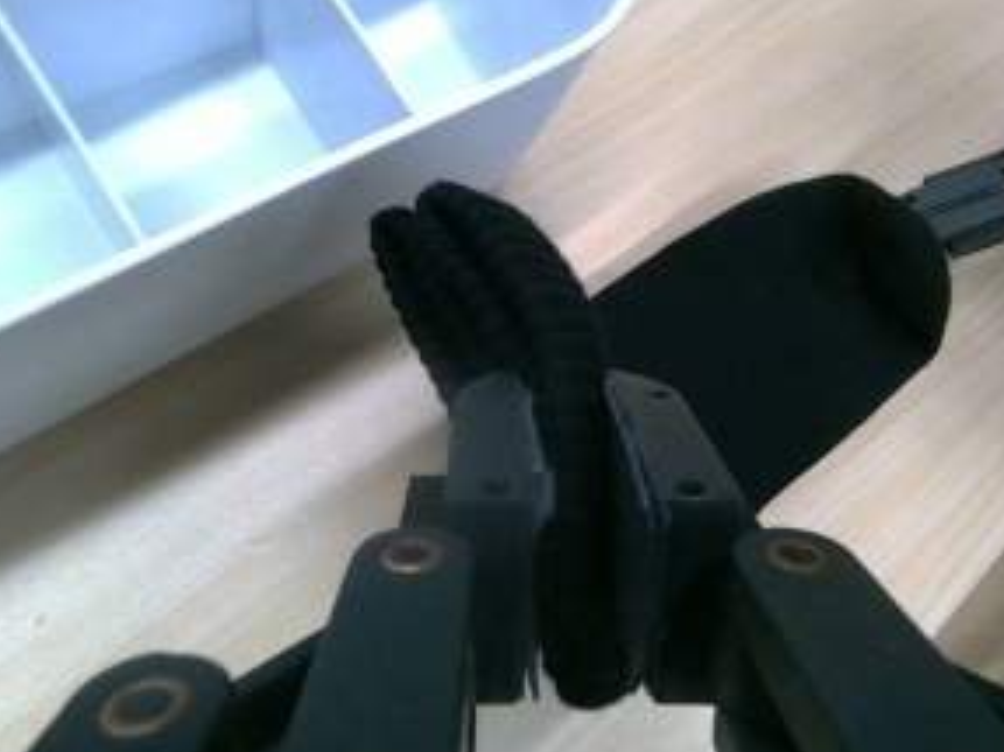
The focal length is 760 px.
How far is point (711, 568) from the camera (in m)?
0.076
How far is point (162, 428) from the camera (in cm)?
18.7
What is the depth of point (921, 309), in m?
0.244
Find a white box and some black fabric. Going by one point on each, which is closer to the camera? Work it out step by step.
White box: pixel (78, 155), depth ≈ 14.3 cm
Black fabric: pixel (781, 316), depth ≈ 24.3 cm
Compare the depths: 14.3 < 24.3
Answer: white box
